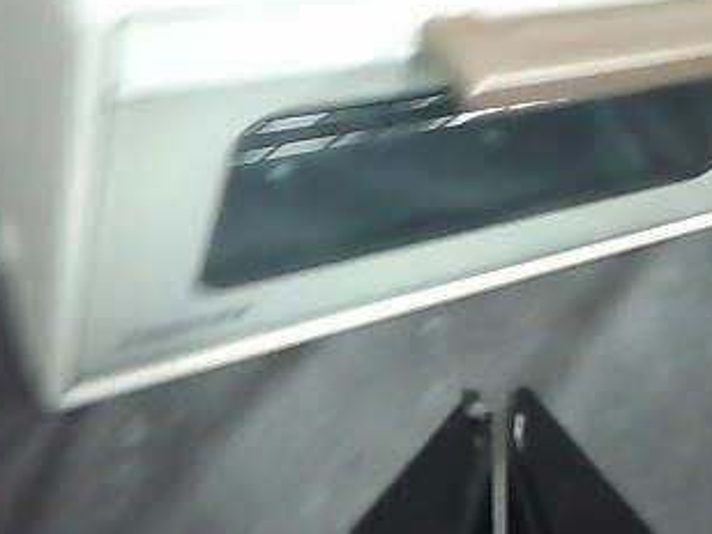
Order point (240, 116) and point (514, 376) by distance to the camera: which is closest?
Point (240, 116)
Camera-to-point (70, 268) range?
Approx. 29.7cm
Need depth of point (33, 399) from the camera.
Approx. 38.7cm
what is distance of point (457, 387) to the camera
Approx. 42.9cm
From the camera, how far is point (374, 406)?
Approx. 41.5cm
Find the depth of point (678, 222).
Approx. 46.2cm
